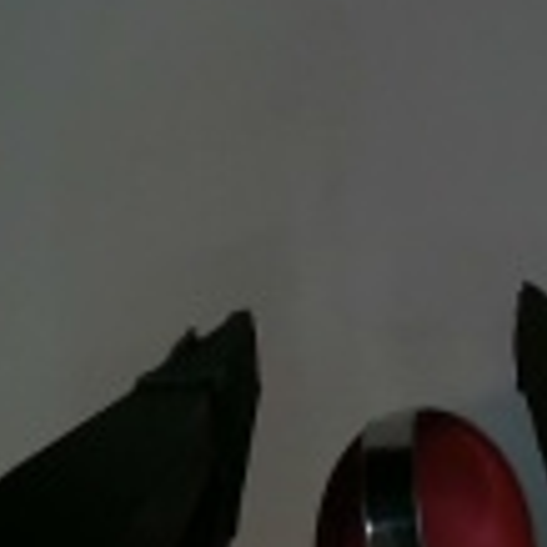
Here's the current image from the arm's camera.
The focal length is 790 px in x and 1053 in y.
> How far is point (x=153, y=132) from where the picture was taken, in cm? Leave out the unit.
28.1
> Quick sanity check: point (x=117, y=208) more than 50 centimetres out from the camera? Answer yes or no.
no
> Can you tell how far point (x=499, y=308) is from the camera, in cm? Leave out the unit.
23.0
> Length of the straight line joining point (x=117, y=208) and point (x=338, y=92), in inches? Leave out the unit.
3.3
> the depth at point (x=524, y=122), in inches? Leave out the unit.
9.4
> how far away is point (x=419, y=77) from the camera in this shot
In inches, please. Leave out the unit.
9.9
